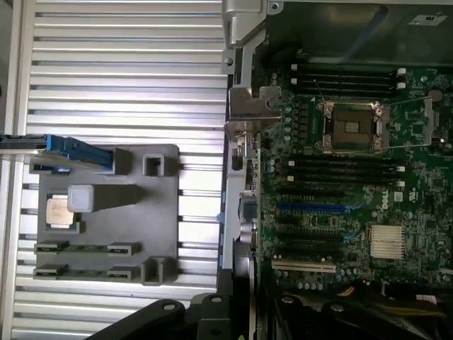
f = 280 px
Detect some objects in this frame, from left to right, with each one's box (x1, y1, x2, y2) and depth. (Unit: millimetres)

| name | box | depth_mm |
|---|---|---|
| gray plastic tray | [35, 145, 178, 284] | 421 |
| CPU processor chip | [46, 195, 74, 226] | 412 |
| green computer motherboard | [254, 64, 453, 290] | 392 |
| silver heatsink | [371, 225, 405, 259] | 376 |

